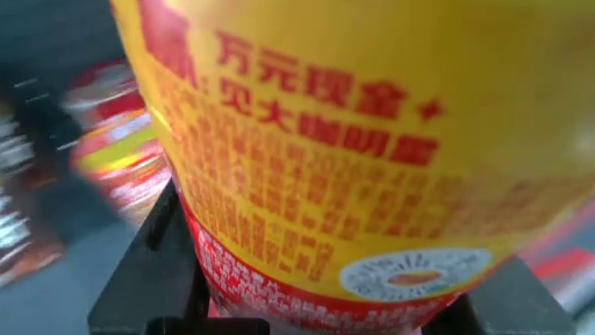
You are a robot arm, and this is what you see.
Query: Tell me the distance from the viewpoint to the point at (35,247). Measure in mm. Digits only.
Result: 340
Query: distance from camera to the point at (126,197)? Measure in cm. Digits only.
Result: 32.8
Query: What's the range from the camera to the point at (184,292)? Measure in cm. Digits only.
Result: 7.0
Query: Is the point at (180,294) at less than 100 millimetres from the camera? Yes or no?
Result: yes
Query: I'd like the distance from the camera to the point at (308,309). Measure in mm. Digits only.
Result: 64
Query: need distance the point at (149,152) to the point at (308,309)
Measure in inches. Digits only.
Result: 11.0
